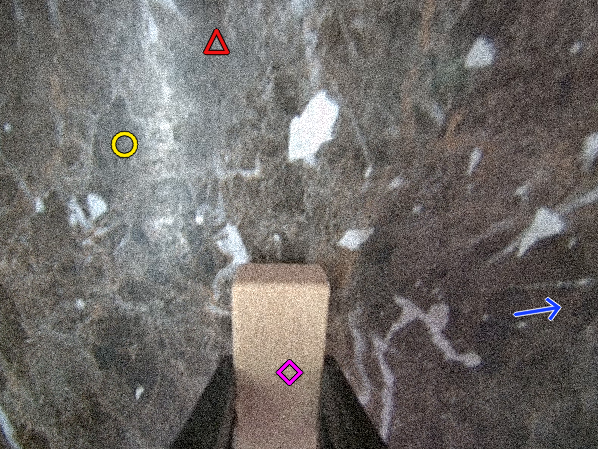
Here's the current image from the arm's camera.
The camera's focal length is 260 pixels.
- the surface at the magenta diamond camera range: 3.3 inches
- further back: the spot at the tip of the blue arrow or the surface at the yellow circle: the spot at the tip of the blue arrow
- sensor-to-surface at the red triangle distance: 2.9 inches
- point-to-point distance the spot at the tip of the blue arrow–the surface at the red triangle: 6.1 inches
